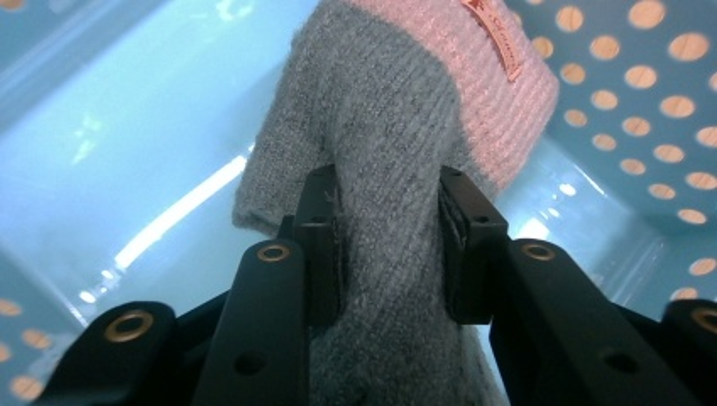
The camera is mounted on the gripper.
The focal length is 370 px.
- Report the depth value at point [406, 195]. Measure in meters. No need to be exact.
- about 0.09 m
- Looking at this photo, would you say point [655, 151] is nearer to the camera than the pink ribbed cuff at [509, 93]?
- no
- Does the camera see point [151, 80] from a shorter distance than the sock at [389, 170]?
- no
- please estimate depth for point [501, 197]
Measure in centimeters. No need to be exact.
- about 17 cm
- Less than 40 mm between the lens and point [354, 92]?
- no
